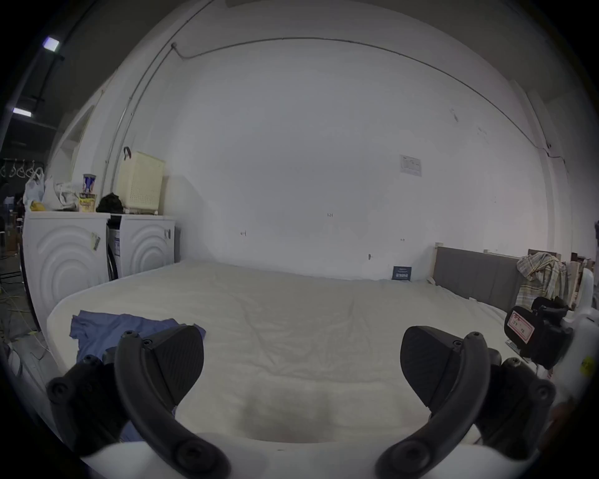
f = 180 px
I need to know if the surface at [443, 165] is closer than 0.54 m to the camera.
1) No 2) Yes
1
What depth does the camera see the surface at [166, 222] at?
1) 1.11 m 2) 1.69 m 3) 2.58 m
1
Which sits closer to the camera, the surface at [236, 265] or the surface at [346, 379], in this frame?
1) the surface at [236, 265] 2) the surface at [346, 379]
2
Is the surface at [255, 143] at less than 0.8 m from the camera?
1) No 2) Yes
1
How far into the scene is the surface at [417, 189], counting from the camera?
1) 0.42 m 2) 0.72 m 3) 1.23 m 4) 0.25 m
3
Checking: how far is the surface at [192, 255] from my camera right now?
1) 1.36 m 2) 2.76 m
1
